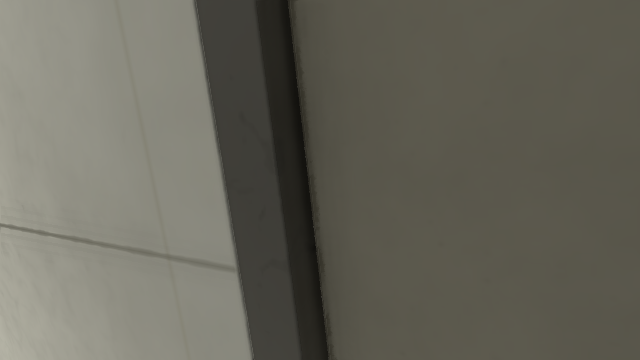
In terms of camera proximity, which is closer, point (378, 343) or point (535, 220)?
point (535, 220)

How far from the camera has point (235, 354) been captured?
22.7 cm

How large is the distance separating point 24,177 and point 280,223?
0.32 metres

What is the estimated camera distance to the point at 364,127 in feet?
0.55

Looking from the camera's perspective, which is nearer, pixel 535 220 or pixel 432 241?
pixel 535 220

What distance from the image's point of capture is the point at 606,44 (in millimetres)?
116

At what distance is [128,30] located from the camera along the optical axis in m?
0.21

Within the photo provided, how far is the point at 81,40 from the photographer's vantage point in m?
0.24

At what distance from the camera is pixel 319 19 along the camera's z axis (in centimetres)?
16.6

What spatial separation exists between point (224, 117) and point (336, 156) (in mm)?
66

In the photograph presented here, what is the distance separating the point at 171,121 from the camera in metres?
0.21

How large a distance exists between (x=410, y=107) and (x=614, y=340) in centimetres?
12.6

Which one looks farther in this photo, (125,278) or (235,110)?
(125,278)

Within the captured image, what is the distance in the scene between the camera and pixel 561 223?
0.13 meters

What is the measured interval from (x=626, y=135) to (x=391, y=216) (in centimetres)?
9.5

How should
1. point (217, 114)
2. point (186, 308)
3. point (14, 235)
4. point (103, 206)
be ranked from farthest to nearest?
point (14, 235) → point (103, 206) → point (186, 308) → point (217, 114)

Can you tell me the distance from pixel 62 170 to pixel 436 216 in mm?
315

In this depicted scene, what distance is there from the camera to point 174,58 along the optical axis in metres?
0.20

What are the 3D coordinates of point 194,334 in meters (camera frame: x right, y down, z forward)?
(-0.093, 0.114, 0.246)

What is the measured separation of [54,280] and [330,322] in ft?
1.08

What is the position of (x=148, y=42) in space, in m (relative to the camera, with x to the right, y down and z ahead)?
(-0.104, -0.084, 0.203)

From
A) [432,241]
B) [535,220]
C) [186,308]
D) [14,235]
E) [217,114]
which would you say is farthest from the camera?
[14,235]

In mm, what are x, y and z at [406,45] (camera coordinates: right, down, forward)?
(39, -60, 149)
